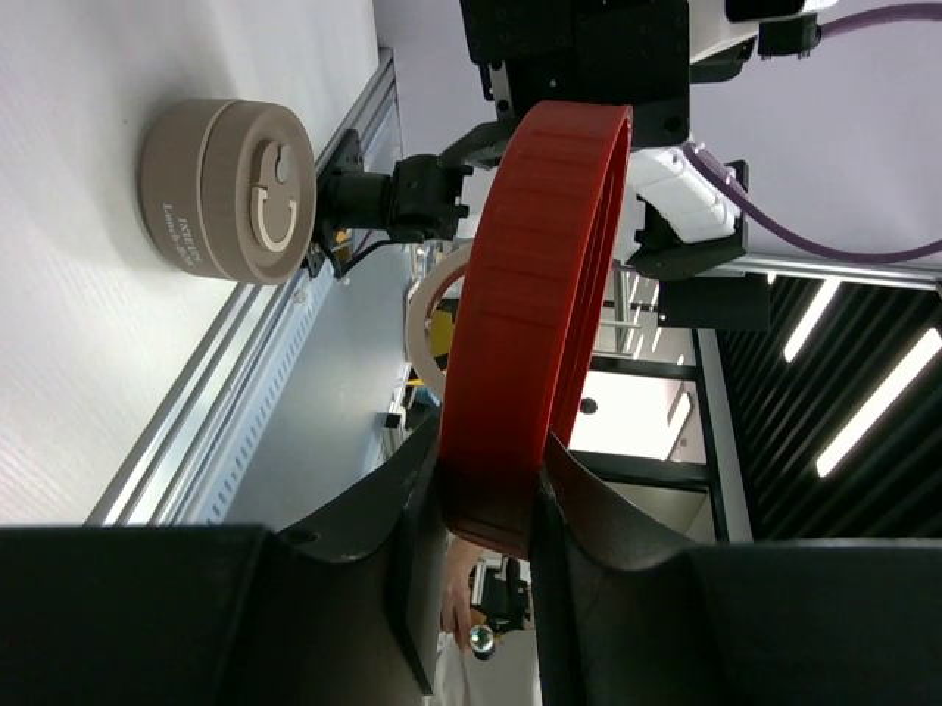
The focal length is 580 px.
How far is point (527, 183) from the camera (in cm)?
10.6
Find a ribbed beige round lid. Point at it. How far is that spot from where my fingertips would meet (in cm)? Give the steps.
Where the fingertips would meet: at (482, 428), depth ≈ 14.9 cm
Ribbed beige round lid: at (227, 165), depth ≈ 32.4 cm
Forward = object depth - fingertip depth = 32.4 - 14.9 = 17.5 cm
Right of the fingertips ≈ -14.3 cm
Down from the fingertips ≈ -12.6 cm
Straight-line distance = sqrt(forward^2 + right^2 + down^2) = sqrt(17.5^2 + (-14.3)^2 + (-12.6)^2) = 25.9 cm
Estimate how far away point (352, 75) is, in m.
0.664
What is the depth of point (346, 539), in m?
0.071
